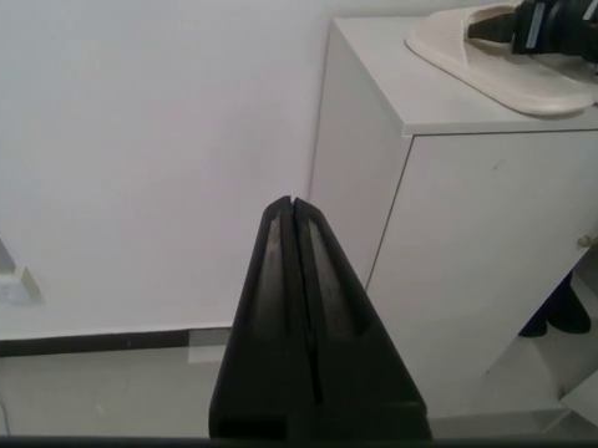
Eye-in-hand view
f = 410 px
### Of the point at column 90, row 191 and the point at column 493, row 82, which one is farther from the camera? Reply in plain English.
The point at column 90, row 191, by depth.

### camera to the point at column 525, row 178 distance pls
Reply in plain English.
It's 37.2cm away.

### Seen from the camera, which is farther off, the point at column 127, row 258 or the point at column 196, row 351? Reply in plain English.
Looks like the point at column 196, row 351.

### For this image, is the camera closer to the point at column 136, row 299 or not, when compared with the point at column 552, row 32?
no

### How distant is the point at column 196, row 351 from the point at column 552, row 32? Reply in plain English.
Just about 88.9cm.

